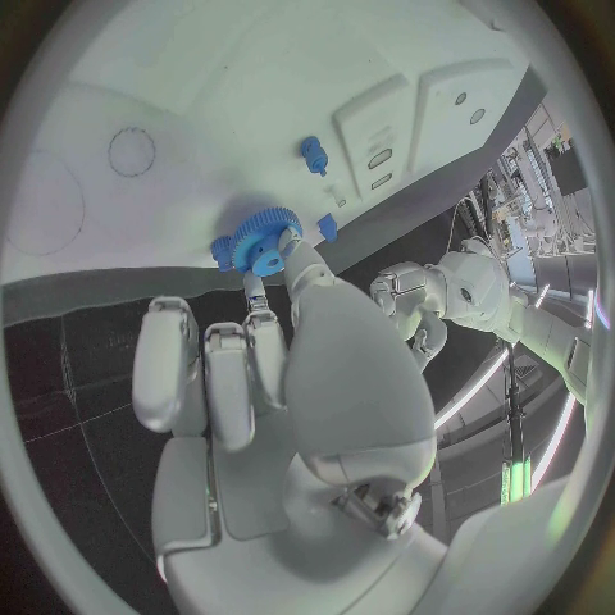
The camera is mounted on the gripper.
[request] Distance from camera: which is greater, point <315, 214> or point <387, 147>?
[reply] point <315, 214>
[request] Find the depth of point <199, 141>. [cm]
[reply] 6.2
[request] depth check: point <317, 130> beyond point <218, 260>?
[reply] No
